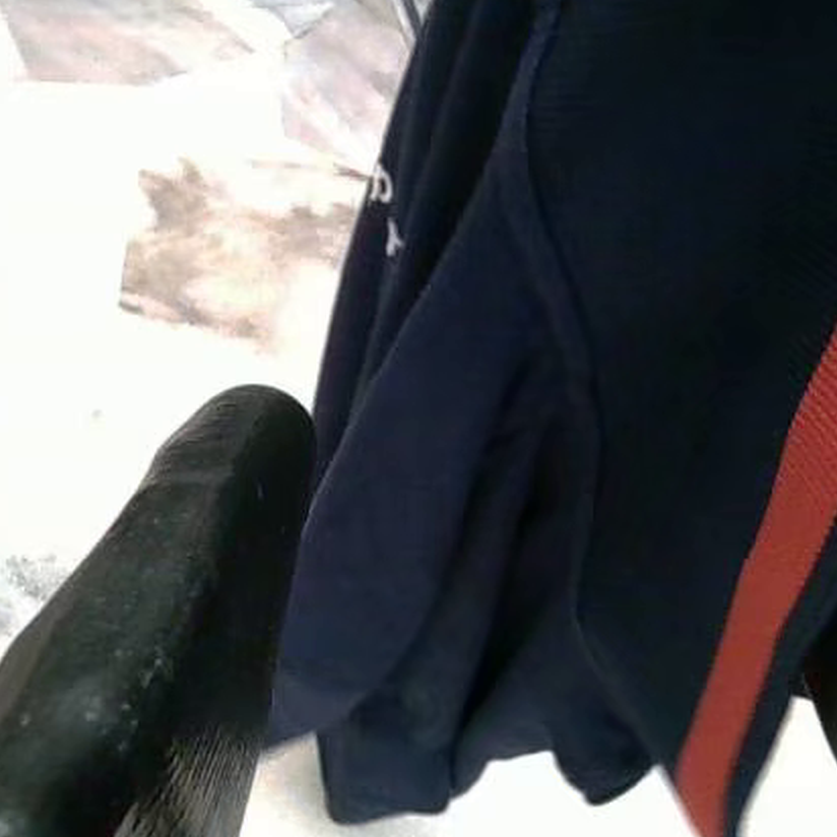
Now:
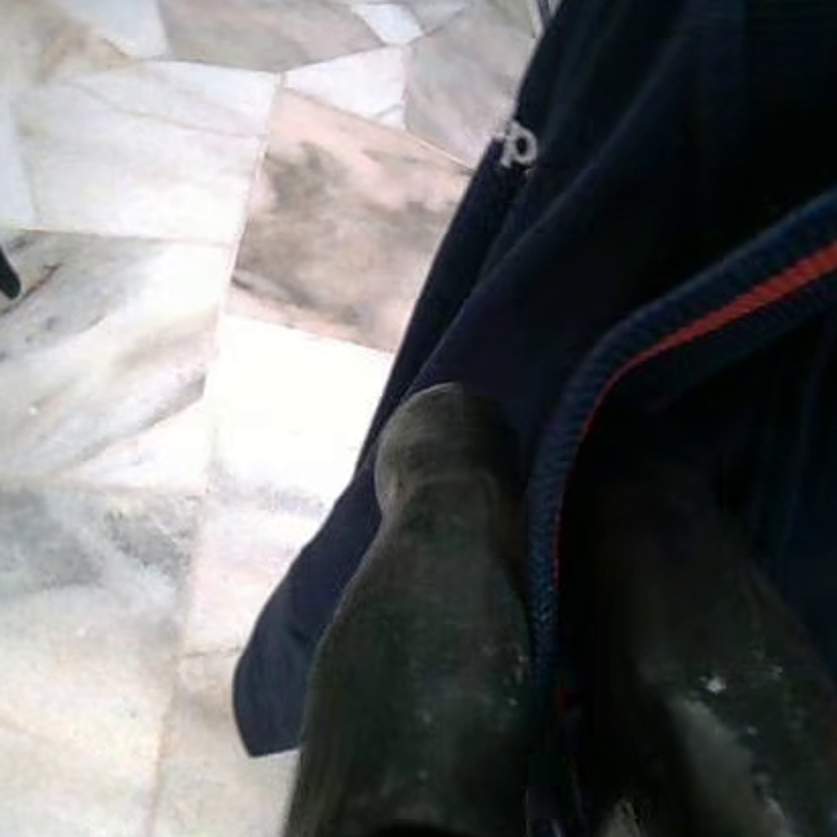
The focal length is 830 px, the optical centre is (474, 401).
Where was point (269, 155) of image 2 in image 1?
[144, 172]
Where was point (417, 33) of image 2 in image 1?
[286, 37]
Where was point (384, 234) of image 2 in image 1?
[273, 243]
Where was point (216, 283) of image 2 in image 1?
[102, 309]
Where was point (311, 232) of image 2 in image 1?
[197, 247]
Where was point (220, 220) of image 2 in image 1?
[99, 244]
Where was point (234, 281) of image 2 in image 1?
[122, 305]
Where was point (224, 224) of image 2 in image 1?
[104, 248]
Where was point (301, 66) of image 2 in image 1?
[169, 78]
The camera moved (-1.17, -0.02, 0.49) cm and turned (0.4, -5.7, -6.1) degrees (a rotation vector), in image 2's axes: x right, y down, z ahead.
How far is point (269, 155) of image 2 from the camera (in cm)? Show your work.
Same point in image 1: (144, 172)
Lens distortion: small
With the camera's turn undone = (144, 172) rotated by (-0.4, 5.7, 6.1) degrees = (261, 157)
Shift in x = 261 - 269 = -8 px, too small to triangulate
Depth by eye ~ 105.8 cm
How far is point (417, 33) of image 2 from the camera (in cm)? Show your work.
Same point in image 1: (286, 37)
Lens distortion: small
With the camera's turn undone = (286, 37) rotated by (-0.4, 5.7, 6.1) degrees = (410, 36)
Shift in x = 410 - 417 = -7 px, too small to triangulate
Depth by eye ~ 121.4 cm
